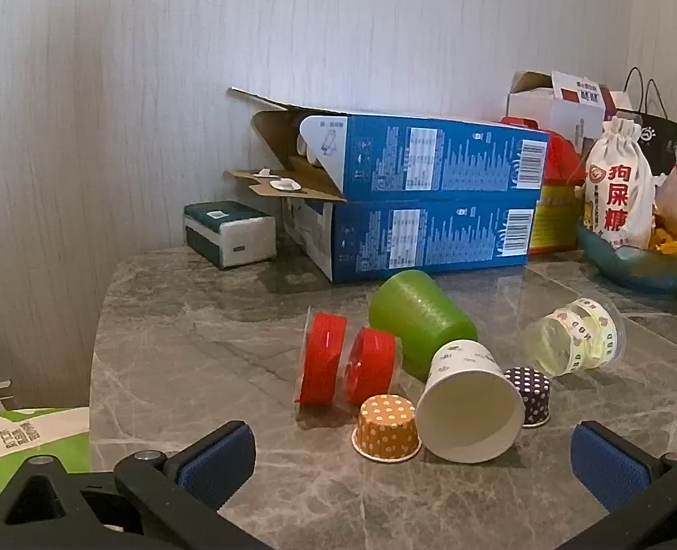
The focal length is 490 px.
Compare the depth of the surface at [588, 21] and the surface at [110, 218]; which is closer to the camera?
the surface at [110, 218]
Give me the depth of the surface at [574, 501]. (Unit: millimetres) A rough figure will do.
262 mm
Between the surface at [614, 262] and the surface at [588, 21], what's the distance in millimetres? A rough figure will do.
627 mm
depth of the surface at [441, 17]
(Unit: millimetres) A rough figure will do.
775 mm
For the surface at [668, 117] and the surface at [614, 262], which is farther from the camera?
the surface at [668, 117]
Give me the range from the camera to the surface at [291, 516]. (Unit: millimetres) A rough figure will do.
263 mm
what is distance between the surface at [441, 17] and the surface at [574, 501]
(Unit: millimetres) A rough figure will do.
796 mm
